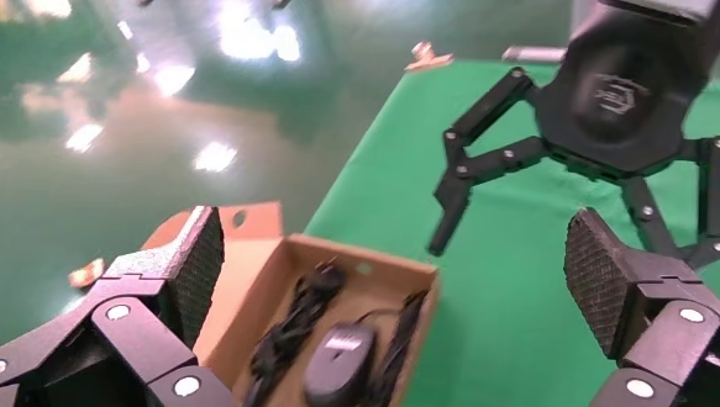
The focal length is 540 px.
Query: What's the range from the camera to point [442, 343], in inches? No need to be exact. Format: JSON
Result: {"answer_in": 21}
Query: At which pixel can you see a mouse, and how far away, in inches? Format: JSON
Result: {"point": [337, 366], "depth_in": 20}
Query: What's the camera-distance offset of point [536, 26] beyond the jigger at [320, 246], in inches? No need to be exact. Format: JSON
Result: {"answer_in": null}
Query: Camera-to-point [378, 311] range, in inches? No need to be exact. Format: JSON
Result: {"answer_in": 22}
